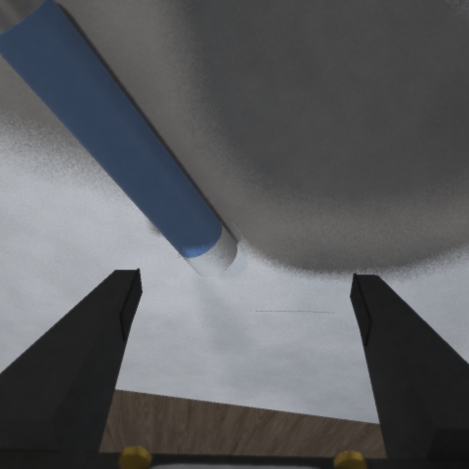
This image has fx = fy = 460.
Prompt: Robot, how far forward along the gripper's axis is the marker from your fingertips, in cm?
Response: 1.1 cm.

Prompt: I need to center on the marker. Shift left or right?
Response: Left.

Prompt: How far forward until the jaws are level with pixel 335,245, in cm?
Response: 4.4 cm.

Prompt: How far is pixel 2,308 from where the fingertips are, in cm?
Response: 16.0 cm.

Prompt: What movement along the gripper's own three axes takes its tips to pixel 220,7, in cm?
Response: Left by 0.7 cm; up by 7.2 cm; forward by 1.8 cm.

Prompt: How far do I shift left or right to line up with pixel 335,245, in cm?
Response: Right by 3.5 cm.

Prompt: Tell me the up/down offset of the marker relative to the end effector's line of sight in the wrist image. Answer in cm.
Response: Up by 4.4 cm.

